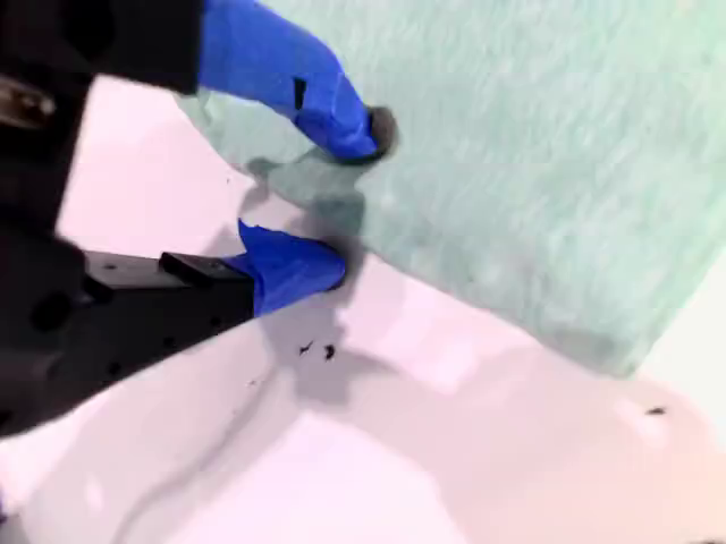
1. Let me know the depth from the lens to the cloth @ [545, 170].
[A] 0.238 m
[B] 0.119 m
[B] 0.119 m
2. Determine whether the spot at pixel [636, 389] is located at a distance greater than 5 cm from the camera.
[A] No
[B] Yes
[B] Yes
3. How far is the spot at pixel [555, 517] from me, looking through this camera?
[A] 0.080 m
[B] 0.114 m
[B] 0.114 m
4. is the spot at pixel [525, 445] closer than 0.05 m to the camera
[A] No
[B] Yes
[A] No
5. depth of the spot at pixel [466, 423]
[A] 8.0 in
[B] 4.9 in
[B] 4.9 in
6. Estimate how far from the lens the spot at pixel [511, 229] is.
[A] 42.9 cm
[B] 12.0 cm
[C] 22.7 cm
[B] 12.0 cm
